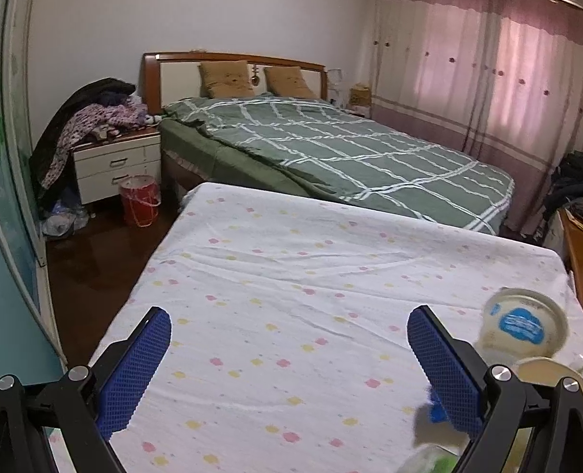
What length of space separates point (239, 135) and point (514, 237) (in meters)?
2.563

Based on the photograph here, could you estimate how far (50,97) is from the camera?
4.257ft

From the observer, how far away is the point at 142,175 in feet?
5.432

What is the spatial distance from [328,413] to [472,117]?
3.114 m

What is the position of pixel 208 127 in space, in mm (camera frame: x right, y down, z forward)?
(-462, -613, 1528)

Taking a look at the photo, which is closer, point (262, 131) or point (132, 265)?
point (132, 265)

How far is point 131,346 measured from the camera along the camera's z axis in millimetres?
78

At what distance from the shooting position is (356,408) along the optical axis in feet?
0.588

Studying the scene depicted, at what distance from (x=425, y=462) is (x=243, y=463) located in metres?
0.121

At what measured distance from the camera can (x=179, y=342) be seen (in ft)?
0.679

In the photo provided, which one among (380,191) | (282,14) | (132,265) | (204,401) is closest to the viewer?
(204,401)

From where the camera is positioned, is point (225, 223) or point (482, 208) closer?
point (225, 223)

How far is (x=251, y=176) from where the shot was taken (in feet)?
3.758

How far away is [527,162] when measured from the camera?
2.044 meters

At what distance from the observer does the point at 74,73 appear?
4.400 ft

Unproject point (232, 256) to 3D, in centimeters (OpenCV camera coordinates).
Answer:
(-6.2, 2.1, 30.4)

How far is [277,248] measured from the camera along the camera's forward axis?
1.066ft

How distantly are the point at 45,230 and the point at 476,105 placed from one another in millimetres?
3678

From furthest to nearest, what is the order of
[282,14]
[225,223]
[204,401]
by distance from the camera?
[282,14], [225,223], [204,401]

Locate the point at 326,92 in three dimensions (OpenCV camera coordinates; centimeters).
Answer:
(38.0, -154.4, 289.0)

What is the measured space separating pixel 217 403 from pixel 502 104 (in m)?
3.185

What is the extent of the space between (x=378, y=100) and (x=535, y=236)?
2274 millimetres
